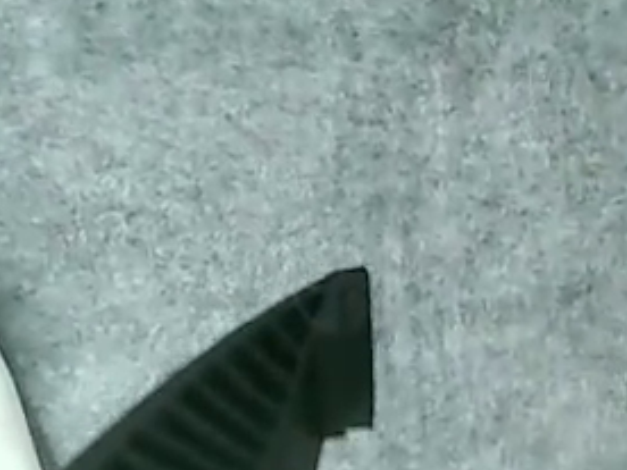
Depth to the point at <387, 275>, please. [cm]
About 22.1 cm.

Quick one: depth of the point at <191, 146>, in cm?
I'd say 21.7 cm.

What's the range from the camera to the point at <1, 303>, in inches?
Depth: 9.3 in.

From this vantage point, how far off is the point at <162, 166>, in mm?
220 mm.

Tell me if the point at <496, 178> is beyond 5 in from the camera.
yes

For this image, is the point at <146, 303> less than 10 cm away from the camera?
no

